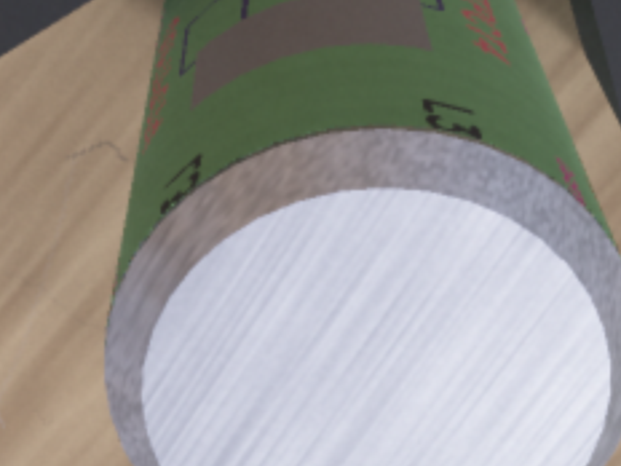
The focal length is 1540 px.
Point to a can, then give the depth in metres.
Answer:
[362,239], 0.140 metres

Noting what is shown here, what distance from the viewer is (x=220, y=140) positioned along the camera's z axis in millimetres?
148

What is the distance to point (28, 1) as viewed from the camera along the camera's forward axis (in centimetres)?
20.3

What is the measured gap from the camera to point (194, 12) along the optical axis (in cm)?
19.0

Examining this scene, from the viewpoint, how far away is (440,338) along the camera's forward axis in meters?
0.14

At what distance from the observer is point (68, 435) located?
1.026 ft

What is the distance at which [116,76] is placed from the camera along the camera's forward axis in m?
0.28
